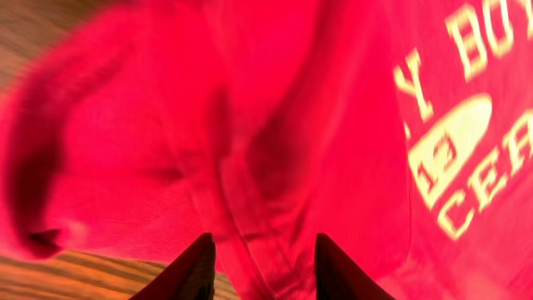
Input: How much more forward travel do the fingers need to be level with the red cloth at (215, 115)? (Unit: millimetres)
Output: 39 mm
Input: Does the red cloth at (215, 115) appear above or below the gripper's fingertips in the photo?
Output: above
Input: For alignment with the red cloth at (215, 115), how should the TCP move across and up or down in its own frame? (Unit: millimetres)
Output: 21 mm left, 35 mm up
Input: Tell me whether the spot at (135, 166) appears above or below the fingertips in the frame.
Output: above
